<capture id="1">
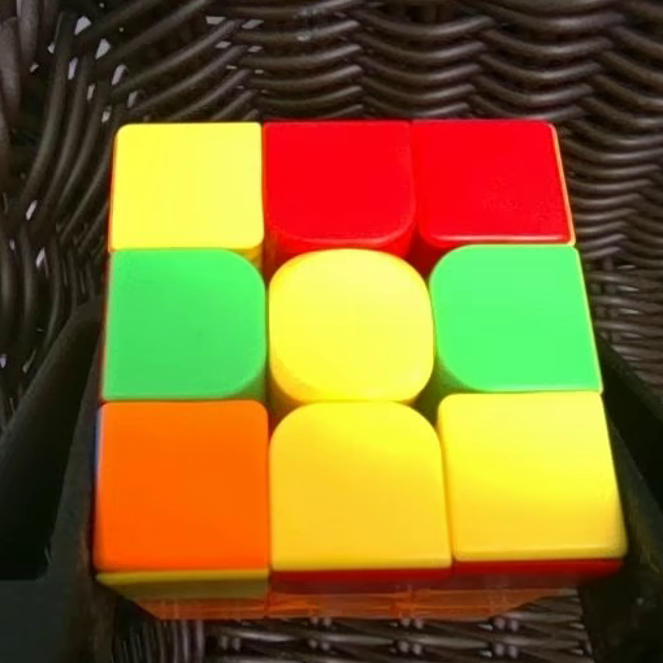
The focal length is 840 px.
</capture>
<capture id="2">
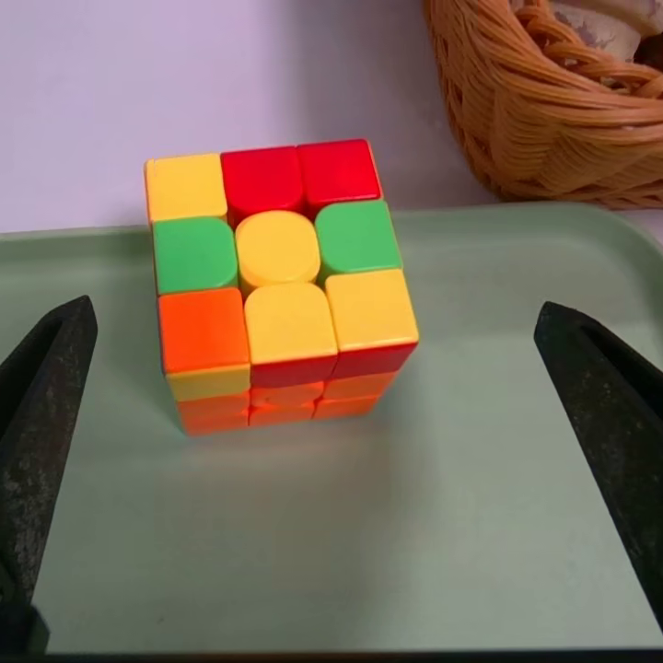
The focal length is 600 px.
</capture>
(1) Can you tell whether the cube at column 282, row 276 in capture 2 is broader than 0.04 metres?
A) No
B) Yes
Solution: A
